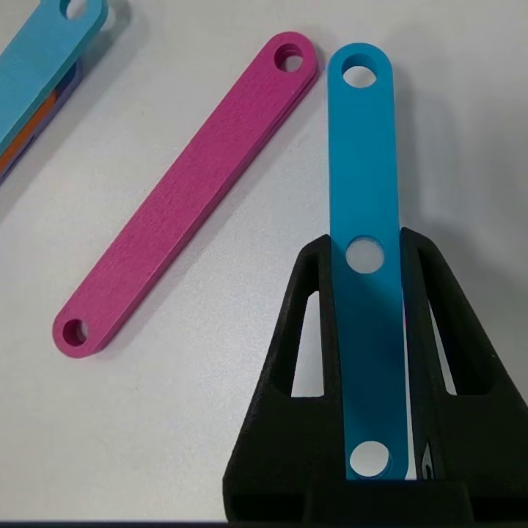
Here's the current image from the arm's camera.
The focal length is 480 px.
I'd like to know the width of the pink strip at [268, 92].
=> approx. 1.9 cm
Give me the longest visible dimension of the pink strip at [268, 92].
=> approx. 12.7 cm
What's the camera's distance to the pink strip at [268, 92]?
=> approx. 14.8 cm
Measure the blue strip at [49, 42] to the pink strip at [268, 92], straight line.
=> approx. 7.4 cm
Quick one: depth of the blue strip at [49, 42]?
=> approx. 15.3 cm
